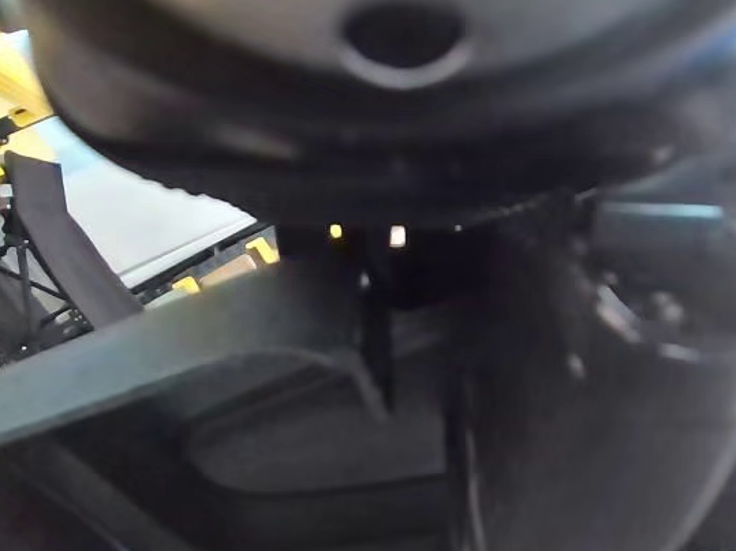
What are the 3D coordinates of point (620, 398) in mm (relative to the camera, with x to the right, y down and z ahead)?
(38, 18, 57)

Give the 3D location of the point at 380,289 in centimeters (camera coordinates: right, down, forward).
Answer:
(0.4, 0.4, 11.3)

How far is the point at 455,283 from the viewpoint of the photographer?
110 mm

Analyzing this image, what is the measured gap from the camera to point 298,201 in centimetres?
6.7

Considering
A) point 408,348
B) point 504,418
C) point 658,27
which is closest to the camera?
point 658,27

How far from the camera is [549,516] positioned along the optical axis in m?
0.075

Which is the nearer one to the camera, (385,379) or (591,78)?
(591,78)

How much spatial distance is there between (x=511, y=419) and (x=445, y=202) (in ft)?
0.161

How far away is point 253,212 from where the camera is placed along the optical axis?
73mm

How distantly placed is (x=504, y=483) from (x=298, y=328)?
5.7 cm

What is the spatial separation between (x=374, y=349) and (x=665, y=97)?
2.72 inches

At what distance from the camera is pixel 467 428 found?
0.320 ft

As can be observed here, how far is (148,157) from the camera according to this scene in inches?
2.57

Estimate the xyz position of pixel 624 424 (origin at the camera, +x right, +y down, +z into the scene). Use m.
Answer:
(0.039, 0.023, 0.058)

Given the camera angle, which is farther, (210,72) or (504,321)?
(504,321)

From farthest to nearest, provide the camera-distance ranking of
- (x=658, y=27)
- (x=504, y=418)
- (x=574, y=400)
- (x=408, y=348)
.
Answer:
1. (x=408, y=348)
2. (x=504, y=418)
3. (x=574, y=400)
4. (x=658, y=27)

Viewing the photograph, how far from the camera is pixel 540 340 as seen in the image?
0.069m

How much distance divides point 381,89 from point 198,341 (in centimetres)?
7.6

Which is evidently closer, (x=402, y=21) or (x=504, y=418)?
(x=402, y=21)

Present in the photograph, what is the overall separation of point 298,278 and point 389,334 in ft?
0.096

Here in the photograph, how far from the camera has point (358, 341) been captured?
0.283 ft

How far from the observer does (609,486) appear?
0.063 metres
